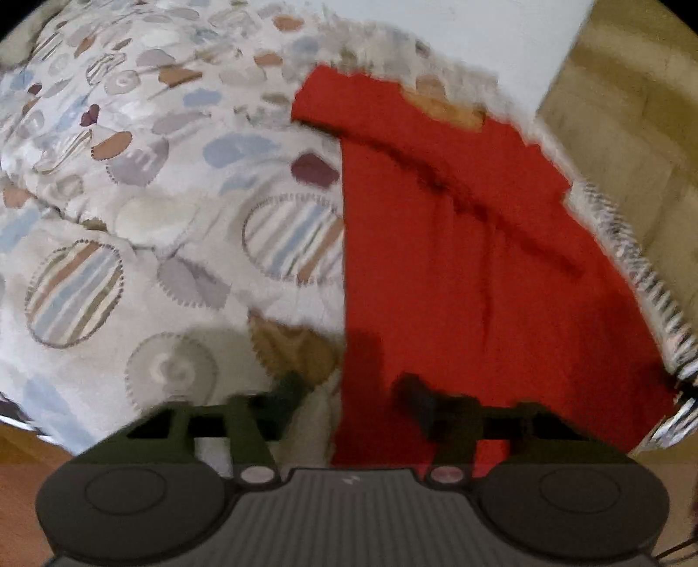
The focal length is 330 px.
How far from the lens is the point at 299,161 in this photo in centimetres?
25.3

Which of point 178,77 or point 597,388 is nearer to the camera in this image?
point 597,388

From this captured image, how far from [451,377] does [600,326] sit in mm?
186

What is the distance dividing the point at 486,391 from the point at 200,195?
0.759ft

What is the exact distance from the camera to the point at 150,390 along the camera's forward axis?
132 millimetres

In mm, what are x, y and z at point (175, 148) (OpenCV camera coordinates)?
(-157, -136, 233)

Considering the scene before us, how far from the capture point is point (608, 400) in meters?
0.188

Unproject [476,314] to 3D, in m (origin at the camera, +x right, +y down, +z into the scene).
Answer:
(0.080, 0.007, 0.199)

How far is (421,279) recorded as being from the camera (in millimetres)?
200

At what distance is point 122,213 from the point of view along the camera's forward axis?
0.187m

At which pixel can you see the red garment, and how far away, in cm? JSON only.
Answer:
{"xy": [458, 271], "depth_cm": 21.5}

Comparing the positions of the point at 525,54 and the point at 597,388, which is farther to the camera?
the point at 525,54

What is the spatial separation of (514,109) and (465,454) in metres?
0.803

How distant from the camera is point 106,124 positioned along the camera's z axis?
0.242 metres

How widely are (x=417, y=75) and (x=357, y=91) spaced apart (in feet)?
0.735

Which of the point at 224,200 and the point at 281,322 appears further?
the point at 224,200

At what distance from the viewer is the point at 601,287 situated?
0.272m

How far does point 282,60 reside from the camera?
1.303 feet
